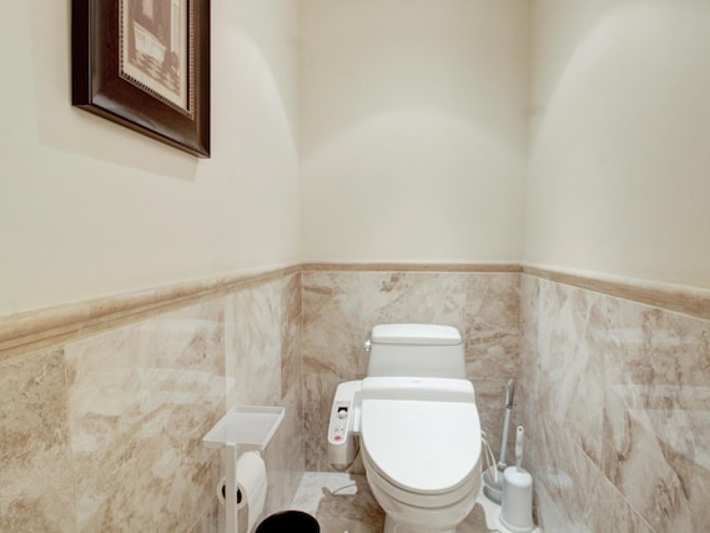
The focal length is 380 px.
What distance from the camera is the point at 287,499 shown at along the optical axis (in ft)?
5.33

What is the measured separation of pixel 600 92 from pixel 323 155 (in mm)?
1179

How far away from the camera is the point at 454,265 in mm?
1873

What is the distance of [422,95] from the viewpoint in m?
1.86

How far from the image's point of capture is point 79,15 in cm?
55

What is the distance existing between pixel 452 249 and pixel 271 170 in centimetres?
96

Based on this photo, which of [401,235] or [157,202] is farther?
[401,235]

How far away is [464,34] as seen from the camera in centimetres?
184

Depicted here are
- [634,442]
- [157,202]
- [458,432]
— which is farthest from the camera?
[458,432]

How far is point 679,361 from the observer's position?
82cm

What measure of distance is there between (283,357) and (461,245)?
1.01 m

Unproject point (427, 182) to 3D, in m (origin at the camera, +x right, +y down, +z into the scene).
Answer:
(0.36, -0.42, 1.88)

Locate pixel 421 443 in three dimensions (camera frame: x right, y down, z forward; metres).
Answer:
(0.22, 0.60, 1.26)

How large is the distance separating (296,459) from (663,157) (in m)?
1.79

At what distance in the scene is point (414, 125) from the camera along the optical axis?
187 centimetres

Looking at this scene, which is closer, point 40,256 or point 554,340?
point 40,256

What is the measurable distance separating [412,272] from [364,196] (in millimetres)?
452

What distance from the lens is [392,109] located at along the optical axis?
1873 millimetres

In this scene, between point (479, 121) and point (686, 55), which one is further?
point (479, 121)

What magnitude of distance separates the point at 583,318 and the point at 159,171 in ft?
4.25

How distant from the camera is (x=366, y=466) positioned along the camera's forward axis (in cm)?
126

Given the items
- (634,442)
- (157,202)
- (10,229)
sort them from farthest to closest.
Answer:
(634,442)
(157,202)
(10,229)

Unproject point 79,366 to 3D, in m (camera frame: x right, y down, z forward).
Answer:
(-0.42, 0.15, 0.57)
